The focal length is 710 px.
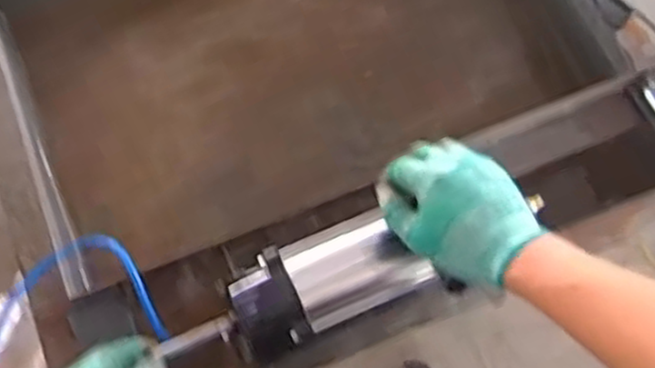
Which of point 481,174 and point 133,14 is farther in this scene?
point 133,14

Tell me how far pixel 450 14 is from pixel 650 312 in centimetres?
56.1

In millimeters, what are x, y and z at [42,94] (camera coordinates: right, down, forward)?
(-372, -116, 877)

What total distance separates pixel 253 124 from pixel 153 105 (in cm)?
13.6

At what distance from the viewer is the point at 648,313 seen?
49.0cm

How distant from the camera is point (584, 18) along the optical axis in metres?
0.901

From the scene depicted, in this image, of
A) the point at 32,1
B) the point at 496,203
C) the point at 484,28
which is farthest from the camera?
the point at 484,28

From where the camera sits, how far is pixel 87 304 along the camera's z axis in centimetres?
70.2

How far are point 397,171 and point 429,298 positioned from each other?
0.572ft

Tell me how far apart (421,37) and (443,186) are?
1.373 ft

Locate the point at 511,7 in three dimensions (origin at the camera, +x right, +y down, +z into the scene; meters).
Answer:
(0.242, -0.238, 0.961)

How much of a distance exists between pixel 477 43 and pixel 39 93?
0.582 meters

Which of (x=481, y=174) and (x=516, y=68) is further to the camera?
(x=516, y=68)

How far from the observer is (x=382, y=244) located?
0.695 metres

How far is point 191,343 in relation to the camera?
64.3 cm

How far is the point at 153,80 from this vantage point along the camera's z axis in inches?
35.67

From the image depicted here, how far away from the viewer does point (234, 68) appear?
89.9 centimetres

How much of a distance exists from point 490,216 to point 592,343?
0.115 metres

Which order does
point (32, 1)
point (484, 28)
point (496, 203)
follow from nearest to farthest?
1. point (496, 203)
2. point (32, 1)
3. point (484, 28)

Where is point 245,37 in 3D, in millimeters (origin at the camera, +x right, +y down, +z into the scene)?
(-107, -190, 892)

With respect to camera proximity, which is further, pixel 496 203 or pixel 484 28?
pixel 484 28

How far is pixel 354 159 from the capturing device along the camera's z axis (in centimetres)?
89.2

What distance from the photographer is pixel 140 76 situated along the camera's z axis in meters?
0.904
